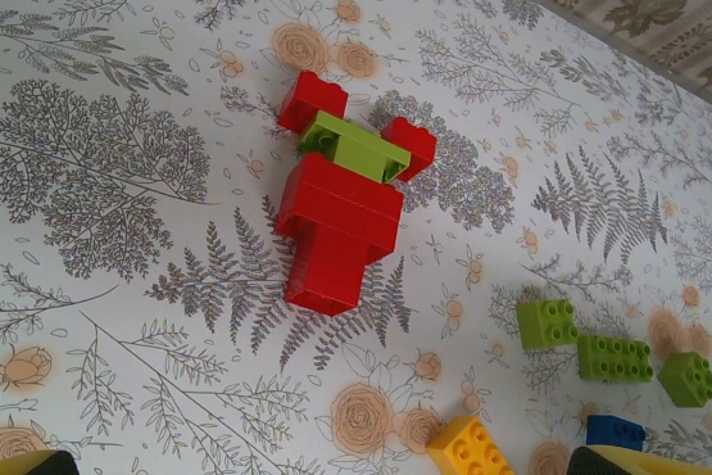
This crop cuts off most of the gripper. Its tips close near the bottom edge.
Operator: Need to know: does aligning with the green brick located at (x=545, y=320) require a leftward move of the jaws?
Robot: no
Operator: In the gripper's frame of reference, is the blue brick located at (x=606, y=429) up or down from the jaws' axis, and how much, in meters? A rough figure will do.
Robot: The up/down offset of the blue brick located at (x=606, y=429) from the tool axis, in the gripper's own frame, is 0.16 meters down.
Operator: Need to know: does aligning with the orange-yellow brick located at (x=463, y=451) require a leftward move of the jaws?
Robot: no
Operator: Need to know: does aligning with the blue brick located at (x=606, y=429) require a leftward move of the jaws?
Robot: no
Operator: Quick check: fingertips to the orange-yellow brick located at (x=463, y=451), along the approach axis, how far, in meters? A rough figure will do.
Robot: Roughly 0.15 meters ahead of the tips.
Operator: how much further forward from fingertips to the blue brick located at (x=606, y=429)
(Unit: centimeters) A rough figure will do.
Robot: About 20 centimeters.
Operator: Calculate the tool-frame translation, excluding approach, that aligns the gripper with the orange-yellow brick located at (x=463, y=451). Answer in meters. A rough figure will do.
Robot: You'd move 0.09 meters to the right and 0.14 meters down.
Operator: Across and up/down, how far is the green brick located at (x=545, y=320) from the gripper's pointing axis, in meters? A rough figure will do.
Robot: Aligning the claw with the green brick located at (x=545, y=320) in the gripper's frame takes 0.15 meters to the right and 0.09 meters down.
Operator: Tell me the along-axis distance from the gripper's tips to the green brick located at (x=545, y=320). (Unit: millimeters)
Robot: 224 millimeters ahead.
